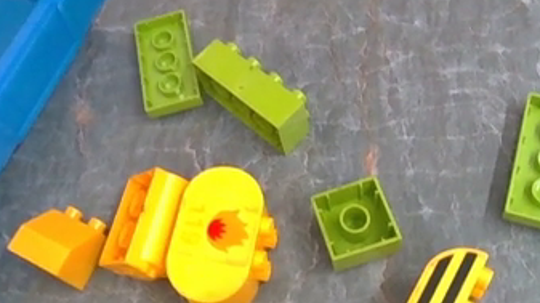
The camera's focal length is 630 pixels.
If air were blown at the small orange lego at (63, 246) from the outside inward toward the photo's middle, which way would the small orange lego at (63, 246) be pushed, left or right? Right
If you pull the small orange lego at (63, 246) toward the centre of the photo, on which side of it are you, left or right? Right
